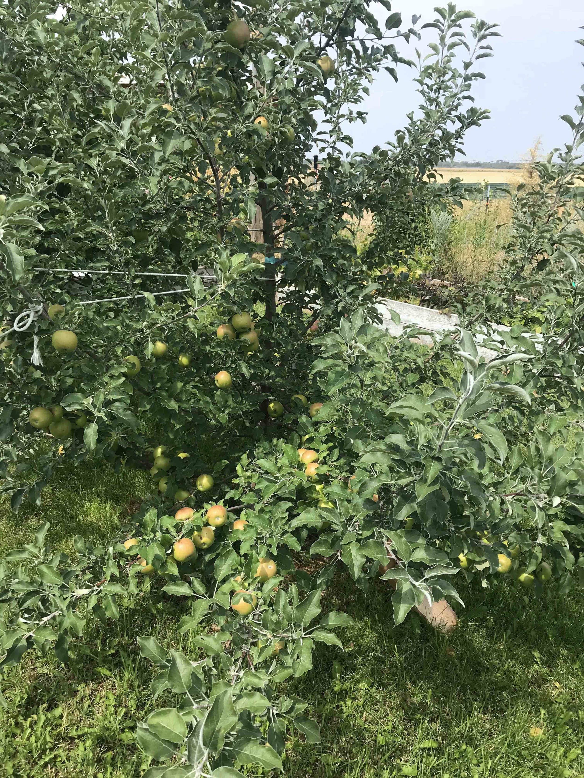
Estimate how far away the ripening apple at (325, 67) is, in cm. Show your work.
Edge pixels: (321, 55), (331, 75)
Physical size ≈ 9.6 cm
Size in pixels = √((331 − 321)² + (75 − 55)²) = 22 px
Focal length ≈ 480 px
Distance = focal length × physical size ÷ size in pixels = 480 × 9.6 ÷ 22 = 209.5 cm
